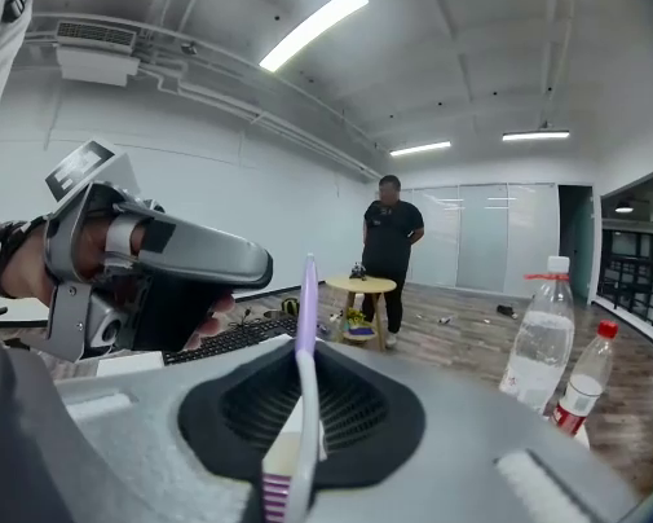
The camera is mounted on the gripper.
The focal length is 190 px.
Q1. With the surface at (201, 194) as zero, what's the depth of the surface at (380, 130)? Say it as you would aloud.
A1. one hundred fifty-nine centimetres

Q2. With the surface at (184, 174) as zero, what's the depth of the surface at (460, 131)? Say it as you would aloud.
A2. one hundred fifty centimetres

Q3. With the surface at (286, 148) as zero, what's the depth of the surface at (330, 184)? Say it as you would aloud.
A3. ninety-three centimetres

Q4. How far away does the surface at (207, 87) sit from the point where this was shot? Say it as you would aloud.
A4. one hundred fifty-two centimetres

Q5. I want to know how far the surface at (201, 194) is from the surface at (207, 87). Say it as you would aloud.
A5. one hundred thirty-seven centimetres

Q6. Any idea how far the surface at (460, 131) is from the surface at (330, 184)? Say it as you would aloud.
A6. three hundred thirty centimetres

